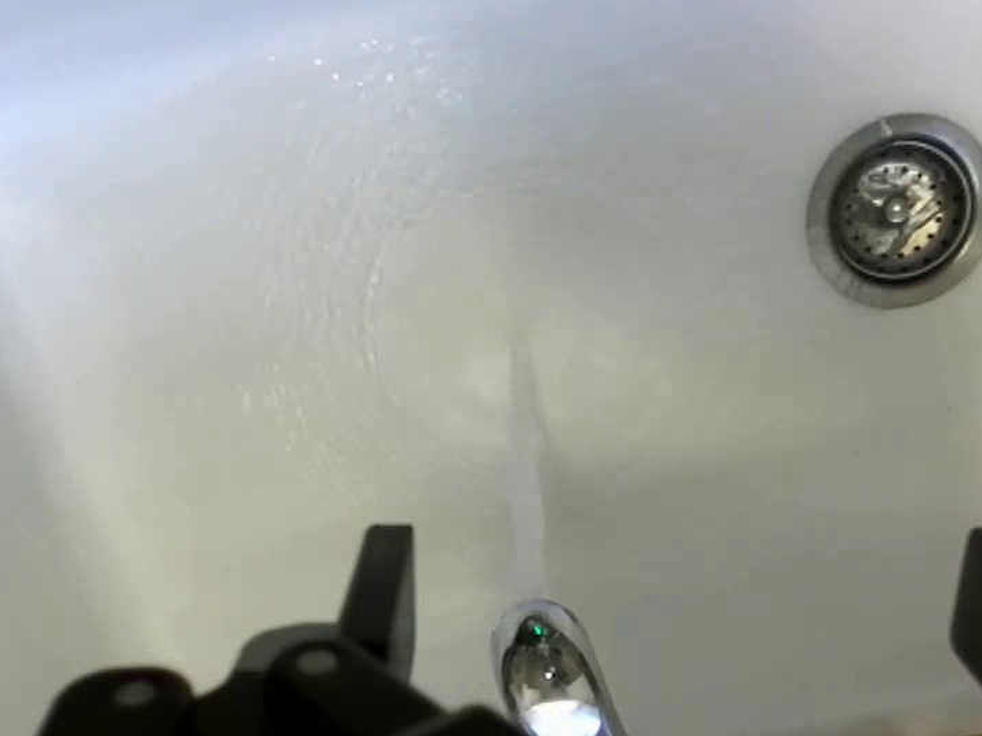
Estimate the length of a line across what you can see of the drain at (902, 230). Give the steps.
Actual span ~ 11.1 cm
Edges: (902, 115), (902, 306)
Span in pixels = 306 - 115 = 191 px
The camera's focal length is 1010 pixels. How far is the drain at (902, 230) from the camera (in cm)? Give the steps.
Distance = focal length * actual span / span in pixels = 1010 * 11.1 / 191 = 58.7 cm
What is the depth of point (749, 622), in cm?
64.9
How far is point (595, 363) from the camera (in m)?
0.624
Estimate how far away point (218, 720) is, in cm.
11.3
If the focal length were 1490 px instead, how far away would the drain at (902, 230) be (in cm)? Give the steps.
Distance = focal length * actual span / span in pixels = 1490 * 11.1 / 191 = 86.6 cm
